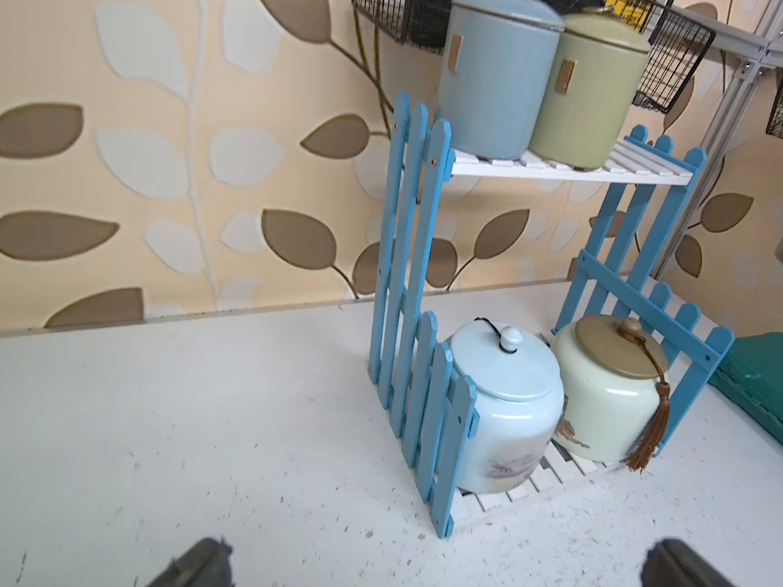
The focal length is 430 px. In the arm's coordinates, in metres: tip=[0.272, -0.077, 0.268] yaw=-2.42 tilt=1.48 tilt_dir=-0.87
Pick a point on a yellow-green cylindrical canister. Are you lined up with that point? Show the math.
Yellow-green cylindrical canister: pixel (604, 51)
Going straight down, the gripper lands: below the picture
Offset right in the picture ≈ 0.100 m
Offset up in the picture ≈ 0.300 m
Picture right, in the arm's axes = (cos(yaw), sin(yaw)) = (cos(-2.42), sin(-2.42)) = (-0.751, -0.661)
Picture up, in the arm's axes = (-sin(yaw), cos(yaw)) = (0.661, -0.751)
Move = offset right × picture right + offset up × picture up = 0.100 × (-0.751, -0.661) + 0.300 × (0.661, -0.751) = (0.123, -0.291) m
Target = tip + move = (0.272, -0.077) + (0.123, -0.291) = (0.395, -0.368) m
Length of the move = √(0.123² + (-0.291)²) = 0.316 m
Lined up (within 0.02 m)? 0.316 ≥ 0.02, so no
